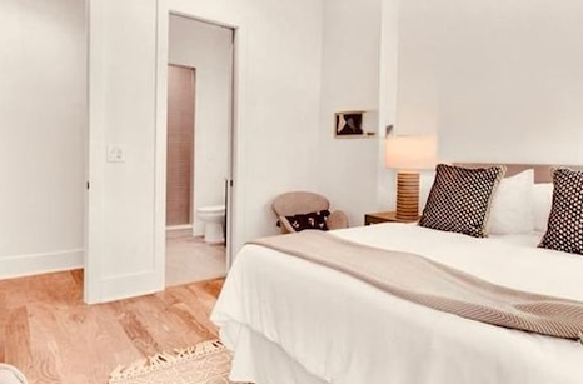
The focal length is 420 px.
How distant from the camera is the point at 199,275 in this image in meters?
3.94

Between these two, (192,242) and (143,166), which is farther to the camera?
(192,242)

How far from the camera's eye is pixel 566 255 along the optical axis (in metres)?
1.88

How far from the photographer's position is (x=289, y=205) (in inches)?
159

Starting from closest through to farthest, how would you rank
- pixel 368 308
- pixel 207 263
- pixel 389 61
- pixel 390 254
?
pixel 368 308
pixel 390 254
pixel 389 61
pixel 207 263

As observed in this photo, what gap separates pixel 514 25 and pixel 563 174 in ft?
4.18

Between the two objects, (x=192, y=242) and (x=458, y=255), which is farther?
(x=192, y=242)

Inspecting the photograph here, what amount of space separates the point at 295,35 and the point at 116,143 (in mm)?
1980

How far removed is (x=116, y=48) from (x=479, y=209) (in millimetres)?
2737

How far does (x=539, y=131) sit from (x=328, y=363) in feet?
7.07

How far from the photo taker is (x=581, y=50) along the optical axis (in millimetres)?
2466

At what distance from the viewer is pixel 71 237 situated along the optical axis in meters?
4.13

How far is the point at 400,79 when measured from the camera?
3662mm

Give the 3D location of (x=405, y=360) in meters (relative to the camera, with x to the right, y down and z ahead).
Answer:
(0.33, 0.48, 1.23)

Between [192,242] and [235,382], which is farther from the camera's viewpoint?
[192,242]

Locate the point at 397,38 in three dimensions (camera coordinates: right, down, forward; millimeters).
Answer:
(945, -1373, 3661)

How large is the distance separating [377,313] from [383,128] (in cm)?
256

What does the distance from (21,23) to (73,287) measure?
7.63ft

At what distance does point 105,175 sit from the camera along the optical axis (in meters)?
3.20

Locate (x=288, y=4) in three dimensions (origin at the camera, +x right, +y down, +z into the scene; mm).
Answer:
(-27, -1815, 3989)

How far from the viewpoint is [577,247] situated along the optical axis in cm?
192

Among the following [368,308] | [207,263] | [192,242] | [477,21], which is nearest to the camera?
[368,308]

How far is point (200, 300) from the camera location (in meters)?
3.29
